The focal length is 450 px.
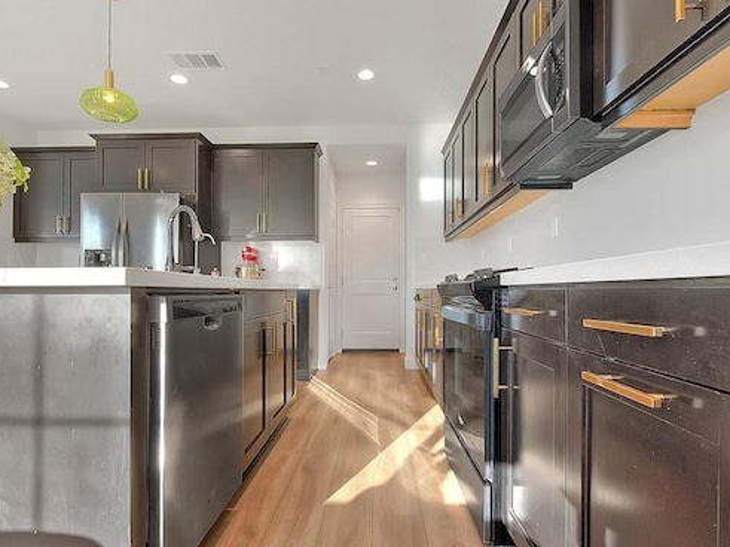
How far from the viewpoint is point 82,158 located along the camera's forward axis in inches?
192

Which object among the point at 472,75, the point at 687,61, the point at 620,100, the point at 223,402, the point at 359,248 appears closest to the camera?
the point at 687,61

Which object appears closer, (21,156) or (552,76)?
(552,76)

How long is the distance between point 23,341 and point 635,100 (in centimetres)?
172

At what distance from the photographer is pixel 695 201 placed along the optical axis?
1.48 m

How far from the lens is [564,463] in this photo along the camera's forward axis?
1174mm

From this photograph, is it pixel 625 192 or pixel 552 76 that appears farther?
pixel 625 192

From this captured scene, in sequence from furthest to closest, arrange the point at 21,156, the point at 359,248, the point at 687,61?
the point at 359,248, the point at 21,156, the point at 687,61

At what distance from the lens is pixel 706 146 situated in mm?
1424

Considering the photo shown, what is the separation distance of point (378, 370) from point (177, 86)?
11.9ft

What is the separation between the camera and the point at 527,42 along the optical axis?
2.13 meters

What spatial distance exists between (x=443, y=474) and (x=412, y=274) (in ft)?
10.7

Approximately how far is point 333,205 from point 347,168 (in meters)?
0.64

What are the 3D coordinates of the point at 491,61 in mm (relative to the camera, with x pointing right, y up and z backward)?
(764, 1301, -2796)

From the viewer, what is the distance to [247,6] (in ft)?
9.57

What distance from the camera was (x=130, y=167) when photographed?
182 inches

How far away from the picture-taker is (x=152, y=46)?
3.38m

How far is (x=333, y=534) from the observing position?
5.59 feet

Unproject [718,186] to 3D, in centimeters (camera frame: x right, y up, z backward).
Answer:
(101, 25, -138)

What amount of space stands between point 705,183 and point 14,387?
199cm

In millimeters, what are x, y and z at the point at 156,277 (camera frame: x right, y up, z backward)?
(-560, -10, -1168)

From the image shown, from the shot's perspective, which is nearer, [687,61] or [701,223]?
[687,61]

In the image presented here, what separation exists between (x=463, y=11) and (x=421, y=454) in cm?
285
